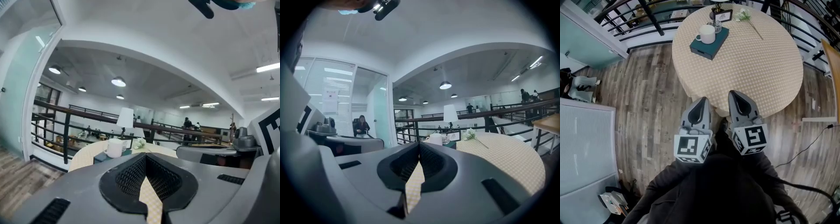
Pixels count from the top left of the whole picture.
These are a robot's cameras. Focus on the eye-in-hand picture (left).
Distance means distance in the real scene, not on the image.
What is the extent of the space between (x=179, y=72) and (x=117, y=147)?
1710 mm

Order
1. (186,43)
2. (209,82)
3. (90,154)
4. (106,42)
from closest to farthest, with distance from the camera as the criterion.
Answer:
(90,154) < (106,42) < (186,43) < (209,82)

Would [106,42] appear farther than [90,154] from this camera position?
Yes

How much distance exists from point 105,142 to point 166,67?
1.580 metres

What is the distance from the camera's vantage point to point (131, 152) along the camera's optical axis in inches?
20.72

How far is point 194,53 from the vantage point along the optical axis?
1.467m

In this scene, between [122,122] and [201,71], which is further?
[201,71]

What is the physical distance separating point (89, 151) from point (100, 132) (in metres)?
0.622

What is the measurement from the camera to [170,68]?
1393mm

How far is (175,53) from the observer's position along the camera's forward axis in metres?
1.348

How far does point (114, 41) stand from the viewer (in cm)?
107.7

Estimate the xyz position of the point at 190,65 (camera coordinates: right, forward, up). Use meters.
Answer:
(1.097, 1.439, 1.029)

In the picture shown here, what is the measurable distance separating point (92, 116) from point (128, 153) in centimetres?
82.2

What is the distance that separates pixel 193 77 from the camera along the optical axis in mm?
1449

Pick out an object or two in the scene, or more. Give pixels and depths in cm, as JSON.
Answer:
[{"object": "cup", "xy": [113, 147], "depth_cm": 39.5}]

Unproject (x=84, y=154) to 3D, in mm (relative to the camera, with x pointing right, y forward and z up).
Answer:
(-369, 438, -275)

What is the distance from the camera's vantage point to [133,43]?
3.793 ft

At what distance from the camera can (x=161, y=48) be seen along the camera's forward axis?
1.277 metres
